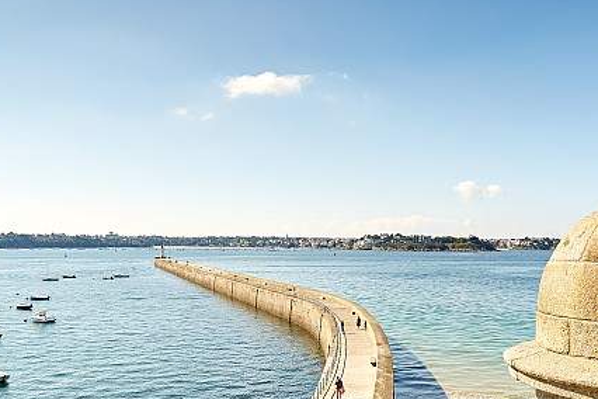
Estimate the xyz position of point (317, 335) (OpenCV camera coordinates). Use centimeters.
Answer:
(156, 1000, 4612)

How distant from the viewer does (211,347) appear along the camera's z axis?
146 feet

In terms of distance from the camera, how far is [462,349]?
4201 cm

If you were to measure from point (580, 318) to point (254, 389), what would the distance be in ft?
95.6

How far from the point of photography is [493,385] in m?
31.1

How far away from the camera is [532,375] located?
161 inches

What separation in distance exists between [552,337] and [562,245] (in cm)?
72

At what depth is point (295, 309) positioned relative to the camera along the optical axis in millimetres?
55993

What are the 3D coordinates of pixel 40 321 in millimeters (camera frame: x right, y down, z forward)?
(-23416, 11639, 62911)

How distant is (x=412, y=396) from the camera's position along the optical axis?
96.6 ft

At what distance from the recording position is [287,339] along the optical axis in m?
48.8

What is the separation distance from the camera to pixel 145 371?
36713 mm

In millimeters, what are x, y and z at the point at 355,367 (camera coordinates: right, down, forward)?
(2602, 7519, 27794)

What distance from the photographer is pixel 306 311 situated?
52.3 metres

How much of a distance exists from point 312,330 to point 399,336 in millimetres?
6775
